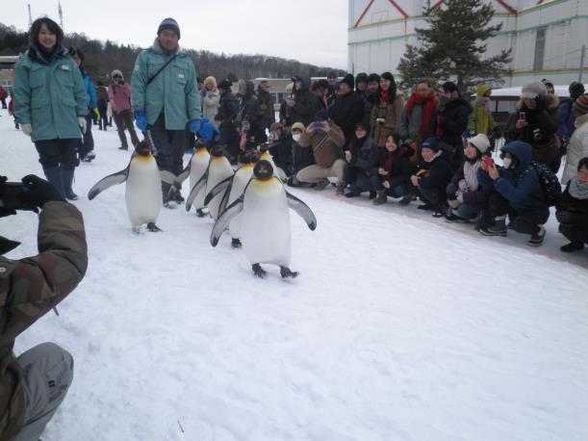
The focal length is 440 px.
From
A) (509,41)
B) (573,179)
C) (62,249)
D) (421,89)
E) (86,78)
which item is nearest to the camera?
(62,249)

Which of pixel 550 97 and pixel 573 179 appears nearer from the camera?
pixel 573 179

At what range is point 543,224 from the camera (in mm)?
3949

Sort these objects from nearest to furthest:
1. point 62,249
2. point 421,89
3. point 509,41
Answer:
point 62,249
point 421,89
point 509,41

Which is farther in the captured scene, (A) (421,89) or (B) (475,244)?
(A) (421,89)

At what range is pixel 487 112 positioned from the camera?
657 centimetres

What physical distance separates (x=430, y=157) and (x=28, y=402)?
165 inches

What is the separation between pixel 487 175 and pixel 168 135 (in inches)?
119

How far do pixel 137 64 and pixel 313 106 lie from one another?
3.22 meters

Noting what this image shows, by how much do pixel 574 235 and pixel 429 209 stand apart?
1636 mm

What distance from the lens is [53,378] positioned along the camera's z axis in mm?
1306

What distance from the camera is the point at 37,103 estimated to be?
3.69 m

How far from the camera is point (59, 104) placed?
3.74 m

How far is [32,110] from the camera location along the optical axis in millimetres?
3713

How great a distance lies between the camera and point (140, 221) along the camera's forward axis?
3615 millimetres

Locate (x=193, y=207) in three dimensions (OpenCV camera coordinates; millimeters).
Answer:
(-1015, -132, 4488)

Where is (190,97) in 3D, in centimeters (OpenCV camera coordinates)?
(-101, -119, 429)

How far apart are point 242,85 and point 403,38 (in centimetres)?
2117

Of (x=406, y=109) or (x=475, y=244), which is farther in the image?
(x=406, y=109)

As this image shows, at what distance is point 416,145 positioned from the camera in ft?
16.8

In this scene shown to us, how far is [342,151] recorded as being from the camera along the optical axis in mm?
5820

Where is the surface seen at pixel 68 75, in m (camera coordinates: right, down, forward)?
(-1.93, -1.24, 3.80)

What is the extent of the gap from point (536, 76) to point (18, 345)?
81.6 feet
